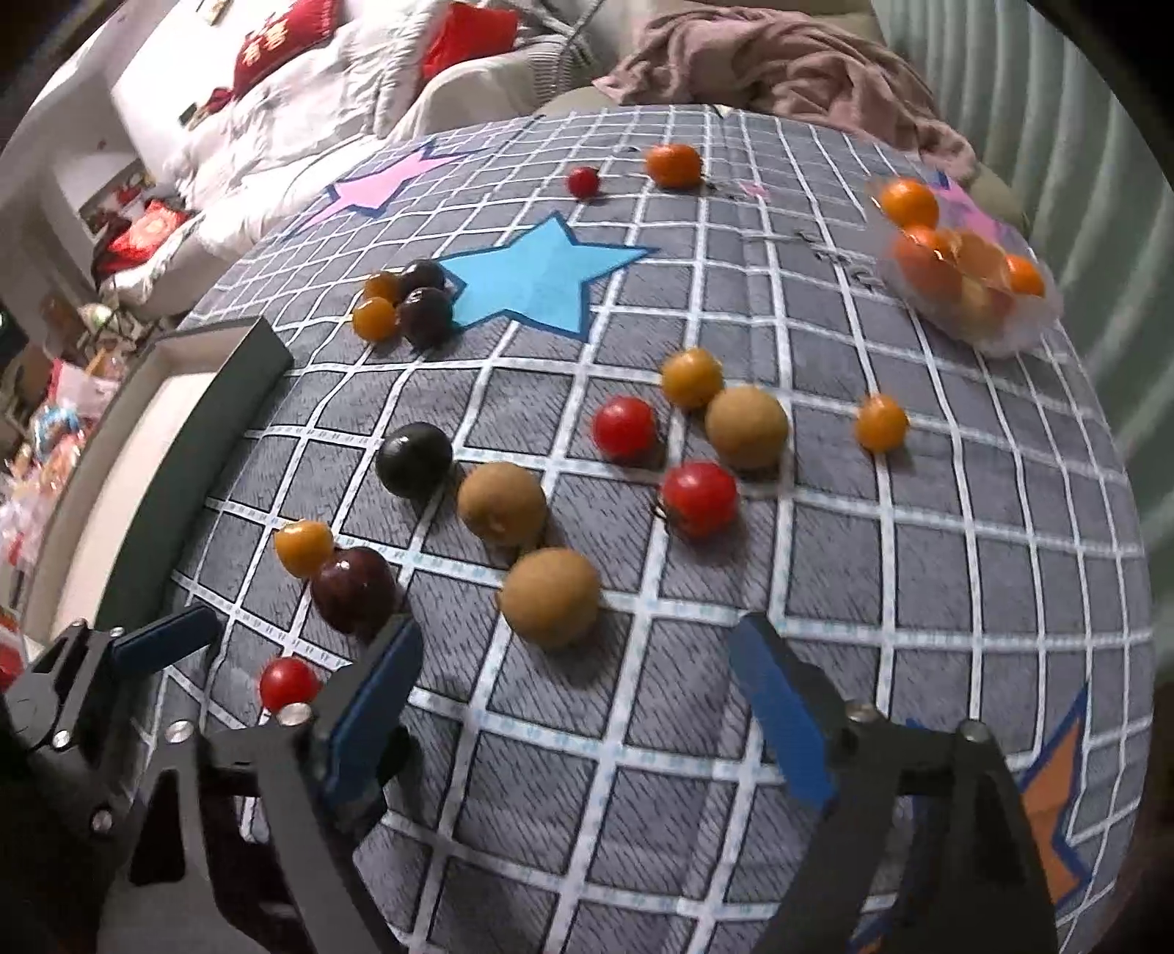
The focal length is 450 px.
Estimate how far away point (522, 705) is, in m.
0.117
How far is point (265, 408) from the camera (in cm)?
20.1
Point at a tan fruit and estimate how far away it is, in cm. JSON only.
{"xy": [548, 596], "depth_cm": 11.2}
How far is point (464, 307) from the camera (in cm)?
20.7
